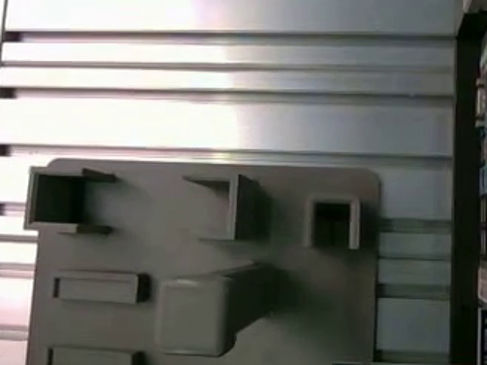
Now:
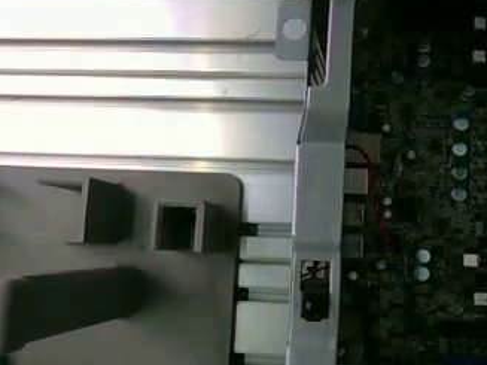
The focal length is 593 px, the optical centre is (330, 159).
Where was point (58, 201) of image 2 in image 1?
[193, 198]
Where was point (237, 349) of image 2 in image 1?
[378, 346]
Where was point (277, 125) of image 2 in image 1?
[417, 120]
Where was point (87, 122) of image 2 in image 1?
[216, 117]
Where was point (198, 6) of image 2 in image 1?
out of view
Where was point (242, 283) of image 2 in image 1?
[381, 280]
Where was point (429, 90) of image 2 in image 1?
out of view
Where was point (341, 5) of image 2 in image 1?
out of view
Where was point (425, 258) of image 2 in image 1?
out of view
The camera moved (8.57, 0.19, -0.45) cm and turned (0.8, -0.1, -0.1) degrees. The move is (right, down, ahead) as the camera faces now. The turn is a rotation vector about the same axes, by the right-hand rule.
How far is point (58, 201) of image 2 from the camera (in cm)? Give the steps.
In image 1: (193, 198)
Lens distortion: small
With the camera's turn undone = (193, 198) rotated by (-0.8, 0.1, 0.1) degrees = (194, 206)
Disparity in x = 194 - 58 = 136 px
Pixels from centre = 194 - 330 = -136 px
Depth = (focal length * move right - pixels from centre * move ahead) / disparity = (593 * 8.57 - (-136) * (-0.45)) / 136 = (5082.01 - 61.2) / 136 = 5020.81 / 136 = 36.9 cm
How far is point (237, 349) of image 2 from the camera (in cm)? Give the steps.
In image 1: (378, 346)
Lens distortion: small
With the camera's turn undone = (378, 346) rotated by (-0.8, 0.1, 0.1) degrees = (379, 355)
Disparity in x = 379 - 237 = 142 px
Pixels from centre = 379 - 330 = 49 px
Depth = (focal length * move right - pixels from centre * move ahead) / disparity = (593 * 8.57 - 49 * (-0.45)) / 142 = (5082.01 - (-22.05)) / 142 = 5104.06 / 142 = 35.9 cm
